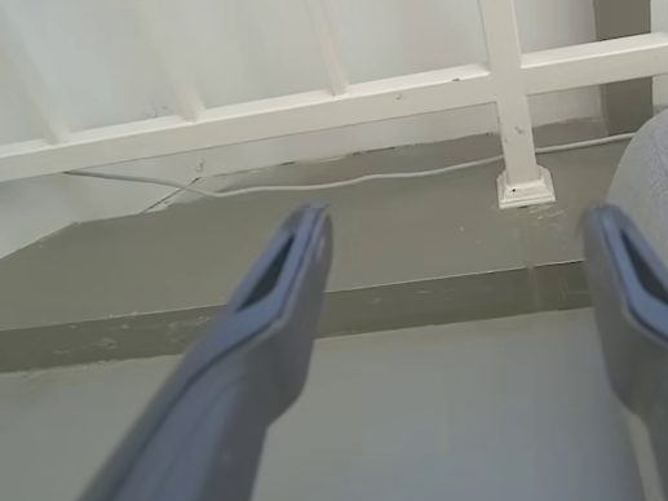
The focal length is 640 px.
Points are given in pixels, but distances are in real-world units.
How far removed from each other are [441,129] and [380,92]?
284 mm

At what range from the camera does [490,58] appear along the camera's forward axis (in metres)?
0.696

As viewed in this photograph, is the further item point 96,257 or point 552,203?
point 96,257

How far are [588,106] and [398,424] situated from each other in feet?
1.932

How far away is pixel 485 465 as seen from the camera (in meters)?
0.619

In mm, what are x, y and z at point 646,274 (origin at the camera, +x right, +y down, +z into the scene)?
(46, 4, 88)

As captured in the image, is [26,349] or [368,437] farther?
[26,349]

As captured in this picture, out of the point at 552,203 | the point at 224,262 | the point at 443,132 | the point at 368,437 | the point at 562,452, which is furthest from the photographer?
the point at 443,132

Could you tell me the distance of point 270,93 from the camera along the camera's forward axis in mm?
1050

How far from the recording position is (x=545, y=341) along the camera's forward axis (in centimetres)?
70.7

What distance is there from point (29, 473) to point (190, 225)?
1.231 ft

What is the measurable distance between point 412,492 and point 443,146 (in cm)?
53.5

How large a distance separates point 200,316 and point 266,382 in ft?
2.515

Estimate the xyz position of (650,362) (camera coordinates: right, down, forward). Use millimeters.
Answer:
(41, 15, 79)

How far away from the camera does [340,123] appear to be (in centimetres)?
79.2

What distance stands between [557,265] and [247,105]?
439 millimetres

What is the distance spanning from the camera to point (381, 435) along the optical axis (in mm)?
687

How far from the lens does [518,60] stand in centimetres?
69.1

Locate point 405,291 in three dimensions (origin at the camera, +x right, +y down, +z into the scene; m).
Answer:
(0.085, 0.048, 0.755)

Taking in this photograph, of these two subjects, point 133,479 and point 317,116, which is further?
point 317,116

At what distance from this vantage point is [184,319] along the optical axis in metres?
0.845

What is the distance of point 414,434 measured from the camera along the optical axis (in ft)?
2.210

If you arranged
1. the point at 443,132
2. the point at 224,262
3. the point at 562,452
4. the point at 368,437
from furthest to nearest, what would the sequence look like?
the point at 443,132, the point at 224,262, the point at 368,437, the point at 562,452
